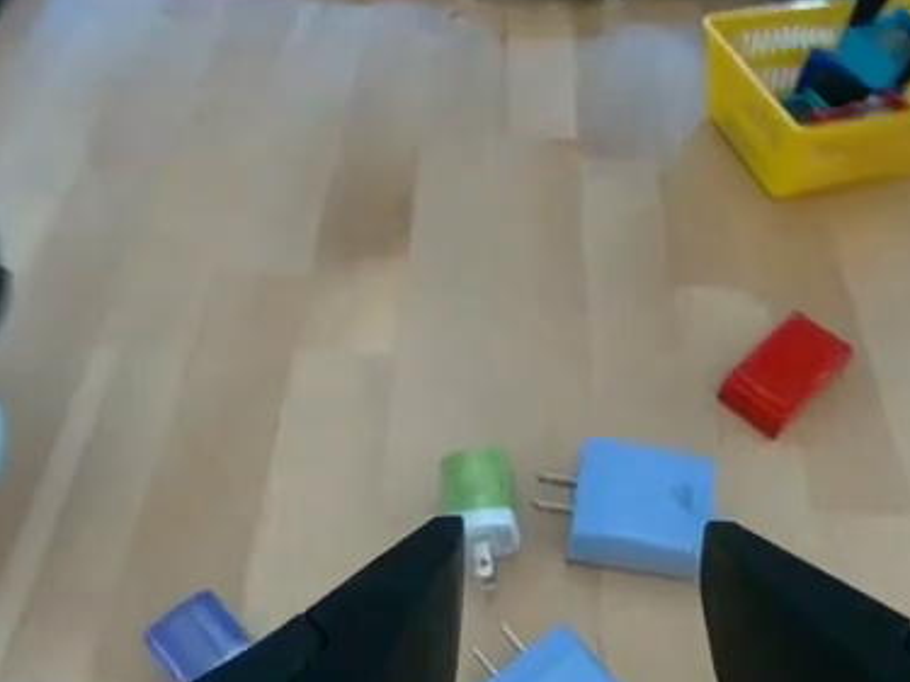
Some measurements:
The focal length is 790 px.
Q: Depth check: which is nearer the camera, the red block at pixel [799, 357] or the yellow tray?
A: red block
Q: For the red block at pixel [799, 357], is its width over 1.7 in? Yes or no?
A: No
